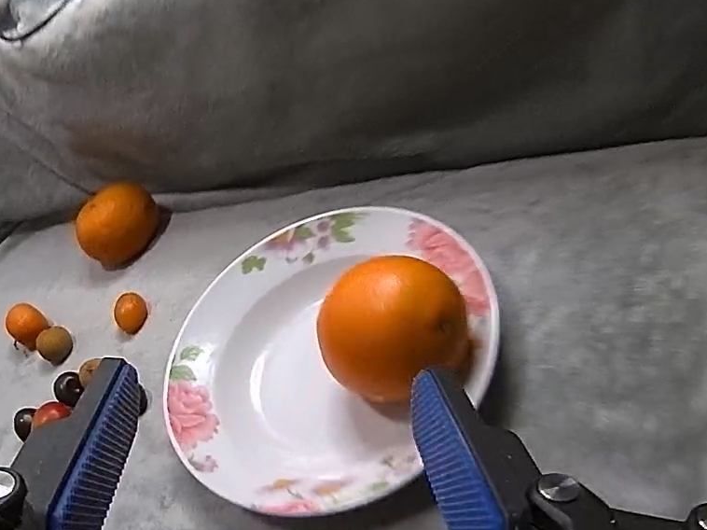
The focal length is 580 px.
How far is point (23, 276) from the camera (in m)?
0.54
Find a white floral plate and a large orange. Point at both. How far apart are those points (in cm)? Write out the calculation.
White floral plate: pixel (257, 385), depth ≈ 31.2 cm
Large orange: pixel (393, 327), depth ≈ 22.5 cm
Offset across the image ≈ 7.4 cm
Depth offset = 31.2 − 22.5 = 8.7 cm
Total distance = √(offset across the image² + depth offset²) = √(7.4² + 8.7²) = 11.4 cm
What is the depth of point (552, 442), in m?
0.22
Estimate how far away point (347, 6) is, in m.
0.31
